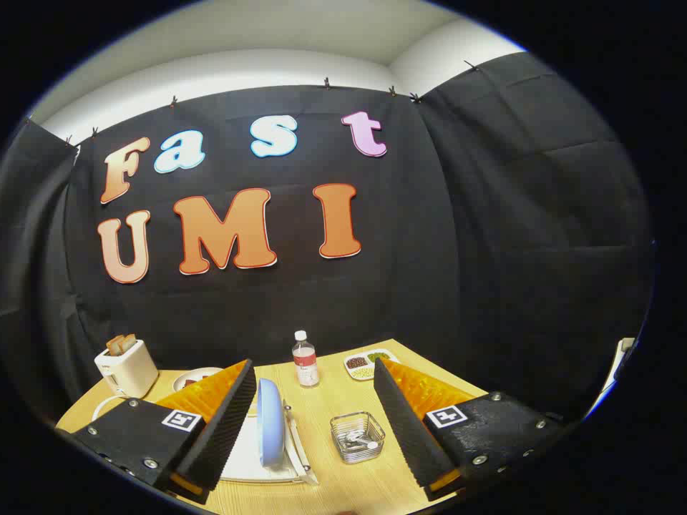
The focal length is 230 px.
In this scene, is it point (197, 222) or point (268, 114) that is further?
point (268, 114)

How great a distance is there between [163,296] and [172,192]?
413 millimetres

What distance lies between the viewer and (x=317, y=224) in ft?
2.491

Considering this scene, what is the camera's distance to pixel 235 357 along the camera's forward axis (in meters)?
0.675

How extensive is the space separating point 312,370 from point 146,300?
0.630 m

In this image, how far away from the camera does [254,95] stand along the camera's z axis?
68.5 centimetres

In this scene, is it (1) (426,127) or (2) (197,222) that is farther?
(1) (426,127)

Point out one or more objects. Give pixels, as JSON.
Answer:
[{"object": "white dish rack", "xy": [248, 465]}, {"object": "wooden desk", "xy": [348, 472]}, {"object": "small wire basket", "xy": [357, 437]}, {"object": "blue plate", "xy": [270, 422]}]

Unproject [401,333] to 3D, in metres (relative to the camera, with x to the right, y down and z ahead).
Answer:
(0.238, 0.339, 0.862)

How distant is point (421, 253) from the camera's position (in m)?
0.862

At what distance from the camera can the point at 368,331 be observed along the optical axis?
2.682 feet

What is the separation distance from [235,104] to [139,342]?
1039 mm

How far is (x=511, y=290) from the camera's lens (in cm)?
70.4

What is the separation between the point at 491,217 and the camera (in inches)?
29.63

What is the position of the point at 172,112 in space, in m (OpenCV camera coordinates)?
(-0.666, -0.717, 0.581)

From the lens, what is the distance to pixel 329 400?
0.458 m

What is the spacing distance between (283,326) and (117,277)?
0.669m

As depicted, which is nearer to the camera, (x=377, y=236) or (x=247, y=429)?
(x=247, y=429)
